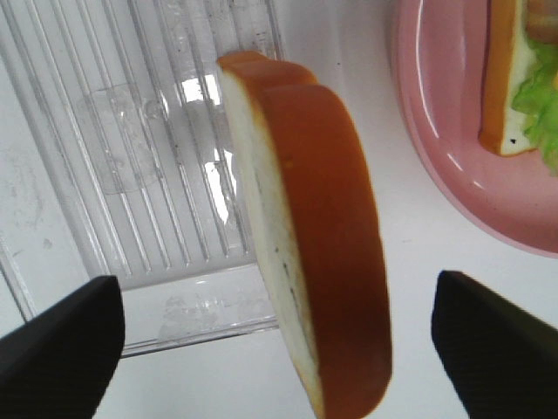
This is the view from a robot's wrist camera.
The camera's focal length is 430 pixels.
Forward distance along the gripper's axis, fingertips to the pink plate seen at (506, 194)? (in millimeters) 103 mm
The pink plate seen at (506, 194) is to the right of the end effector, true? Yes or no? yes
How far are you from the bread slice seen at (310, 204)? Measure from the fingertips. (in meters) 0.045 m
